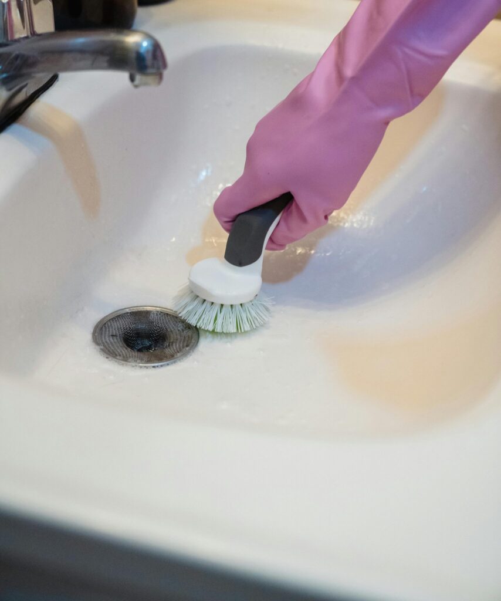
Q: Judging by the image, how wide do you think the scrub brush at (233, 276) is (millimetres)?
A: 54 millimetres.
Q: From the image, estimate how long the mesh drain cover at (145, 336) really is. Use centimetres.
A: 7.2 centimetres.
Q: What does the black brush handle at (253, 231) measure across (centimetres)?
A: 2.3 centimetres.
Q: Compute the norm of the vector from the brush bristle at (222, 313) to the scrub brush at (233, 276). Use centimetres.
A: 2.7 centimetres.
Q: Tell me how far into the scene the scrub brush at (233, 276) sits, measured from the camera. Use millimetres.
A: 686 millimetres.
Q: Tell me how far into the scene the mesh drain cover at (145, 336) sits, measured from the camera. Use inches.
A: 27.5 inches.
